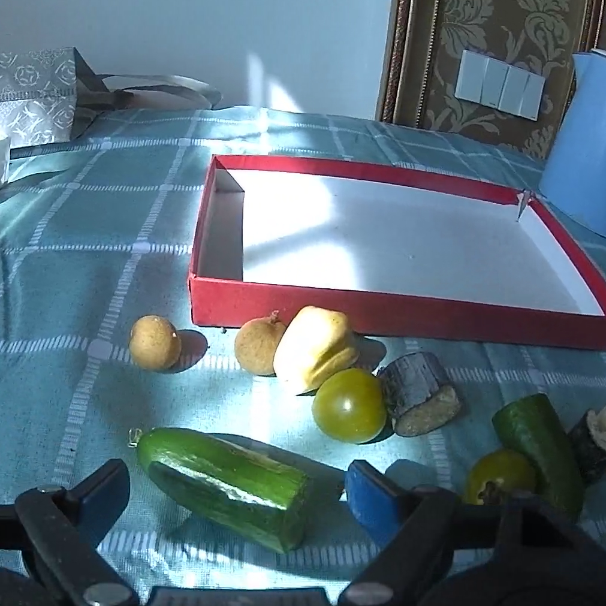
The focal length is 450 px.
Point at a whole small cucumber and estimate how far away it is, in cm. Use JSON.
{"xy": [241, 490], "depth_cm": 15.5}
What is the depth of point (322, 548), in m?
0.170
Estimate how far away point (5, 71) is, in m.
0.386
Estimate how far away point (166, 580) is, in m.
0.158
